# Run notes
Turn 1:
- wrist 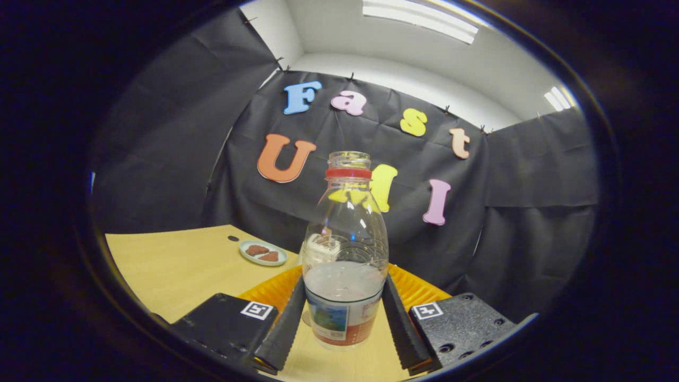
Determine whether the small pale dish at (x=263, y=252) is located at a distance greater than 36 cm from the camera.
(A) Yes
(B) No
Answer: A
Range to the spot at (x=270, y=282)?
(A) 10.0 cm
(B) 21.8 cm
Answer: A
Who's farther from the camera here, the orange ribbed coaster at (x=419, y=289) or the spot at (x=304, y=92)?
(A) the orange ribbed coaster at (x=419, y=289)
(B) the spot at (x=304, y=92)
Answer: B
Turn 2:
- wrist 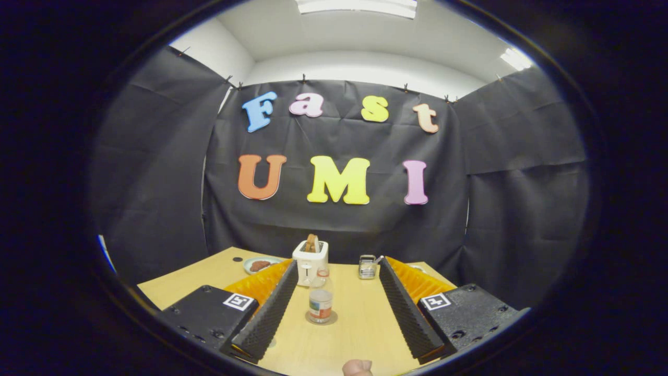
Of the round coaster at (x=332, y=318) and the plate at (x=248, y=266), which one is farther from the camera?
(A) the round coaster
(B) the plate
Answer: B
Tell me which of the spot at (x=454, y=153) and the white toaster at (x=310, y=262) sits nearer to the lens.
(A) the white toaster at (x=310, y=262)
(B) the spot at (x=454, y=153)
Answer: A
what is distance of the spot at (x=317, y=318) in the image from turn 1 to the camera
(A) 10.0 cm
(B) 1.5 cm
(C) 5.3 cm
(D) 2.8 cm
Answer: A
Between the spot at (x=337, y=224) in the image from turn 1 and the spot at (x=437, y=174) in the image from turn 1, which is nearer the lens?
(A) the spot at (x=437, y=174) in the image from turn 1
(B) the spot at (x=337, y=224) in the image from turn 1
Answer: B
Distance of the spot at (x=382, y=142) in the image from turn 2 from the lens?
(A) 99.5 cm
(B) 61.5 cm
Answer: A
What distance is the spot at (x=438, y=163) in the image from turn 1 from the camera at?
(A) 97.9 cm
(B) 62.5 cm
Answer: A
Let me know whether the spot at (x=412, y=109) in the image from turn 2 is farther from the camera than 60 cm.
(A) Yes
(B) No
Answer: A
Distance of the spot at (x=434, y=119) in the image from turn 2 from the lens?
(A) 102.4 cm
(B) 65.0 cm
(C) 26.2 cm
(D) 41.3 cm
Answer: A
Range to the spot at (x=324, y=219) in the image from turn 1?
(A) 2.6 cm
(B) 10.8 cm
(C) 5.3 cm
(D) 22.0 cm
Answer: B
